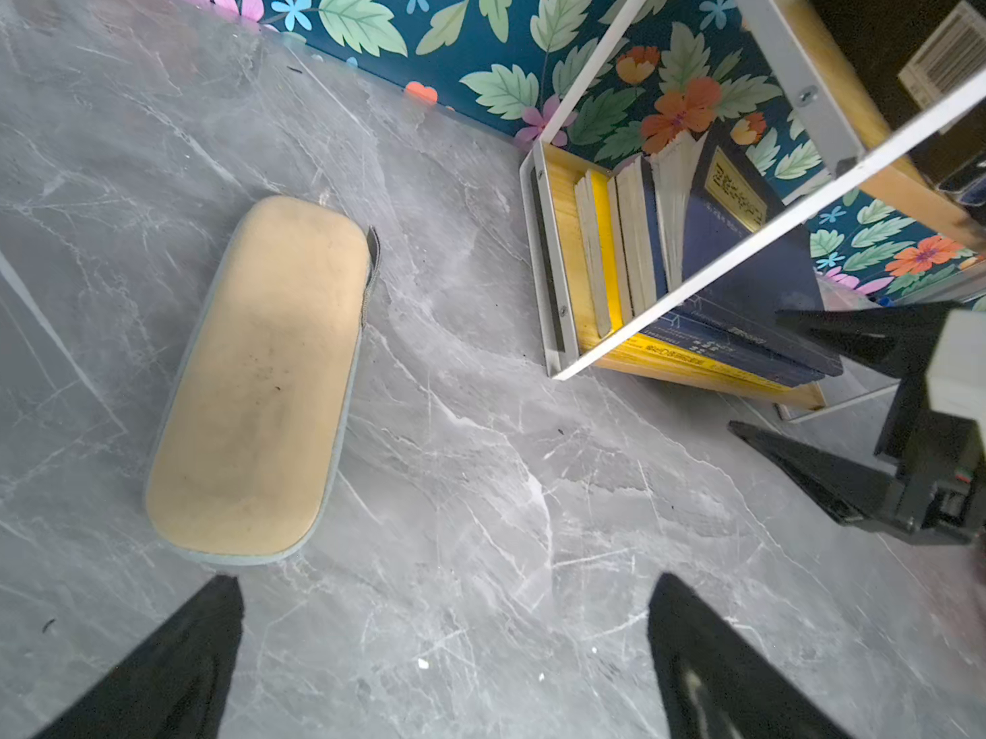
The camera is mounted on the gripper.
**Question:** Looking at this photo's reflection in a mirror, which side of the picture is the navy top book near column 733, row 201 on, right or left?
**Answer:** Left

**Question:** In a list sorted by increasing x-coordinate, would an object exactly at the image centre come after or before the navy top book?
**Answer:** Before

